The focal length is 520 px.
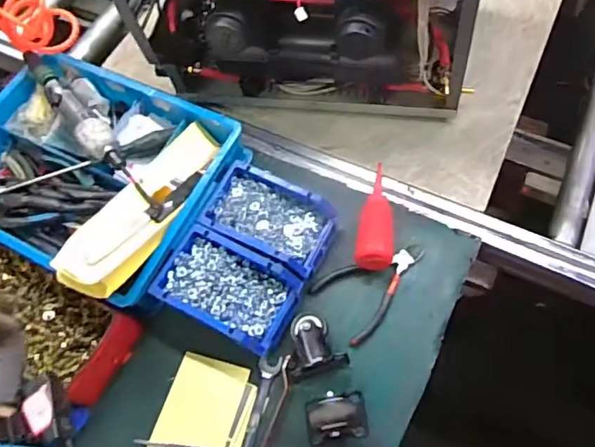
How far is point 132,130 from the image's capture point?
30.21 inches

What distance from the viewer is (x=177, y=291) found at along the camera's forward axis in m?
0.67

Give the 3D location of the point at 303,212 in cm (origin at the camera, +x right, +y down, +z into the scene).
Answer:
(1.0, -1.7, 71.4)

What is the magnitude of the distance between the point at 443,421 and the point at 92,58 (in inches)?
48.81

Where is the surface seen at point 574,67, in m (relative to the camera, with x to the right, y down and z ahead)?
(0.970, -0.544, 1.683)

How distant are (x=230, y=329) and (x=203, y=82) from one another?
40.7cm

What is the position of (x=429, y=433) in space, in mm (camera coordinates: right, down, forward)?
(363, 557, 1452)

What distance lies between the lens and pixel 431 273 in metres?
0.69

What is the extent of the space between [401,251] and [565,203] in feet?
0.91

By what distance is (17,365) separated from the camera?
59.0cm

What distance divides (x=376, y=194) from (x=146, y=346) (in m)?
0.35

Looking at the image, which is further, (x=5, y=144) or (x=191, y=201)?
(x=5, y=144)

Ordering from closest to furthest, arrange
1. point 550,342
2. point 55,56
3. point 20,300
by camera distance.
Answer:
point 20,300, point 55,56, point 550,342

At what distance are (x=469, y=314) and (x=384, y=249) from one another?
34.83 inches

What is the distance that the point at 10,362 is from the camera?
0.59m

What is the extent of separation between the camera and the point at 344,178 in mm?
775

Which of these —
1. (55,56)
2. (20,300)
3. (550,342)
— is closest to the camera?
(20,300)

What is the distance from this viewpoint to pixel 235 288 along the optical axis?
0.68 metres

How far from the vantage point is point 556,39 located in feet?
5.67

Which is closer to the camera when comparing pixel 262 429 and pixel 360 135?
pixel 262 429

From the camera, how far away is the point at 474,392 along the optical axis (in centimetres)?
143.9

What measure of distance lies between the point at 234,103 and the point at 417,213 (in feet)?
1.16

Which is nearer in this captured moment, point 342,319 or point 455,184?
point 342,319
